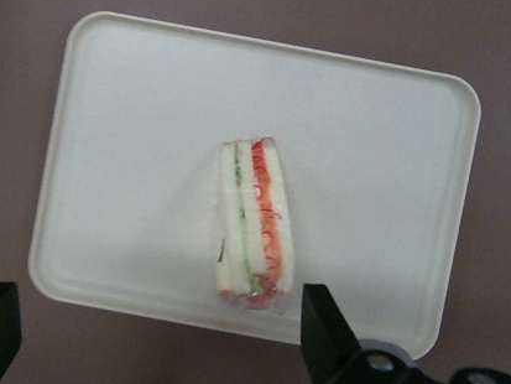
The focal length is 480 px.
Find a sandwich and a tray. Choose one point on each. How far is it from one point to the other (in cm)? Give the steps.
Sandwich: at (255, 224), depth: about 38.2 cm
Tray: at (123, 143), depth: about 44.0 cm
Offset across the image: about 13.1 cm
Depth offset = 44.0 - 38.2 = 5.8 cm
Straight-line distance = sqrt(offset across the image^2 + depth offset^2) = sqrt(13.1^2 + 5.8^2) = 14.3 cm
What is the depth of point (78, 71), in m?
0.440
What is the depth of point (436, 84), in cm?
43.8
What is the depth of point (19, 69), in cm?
44.3
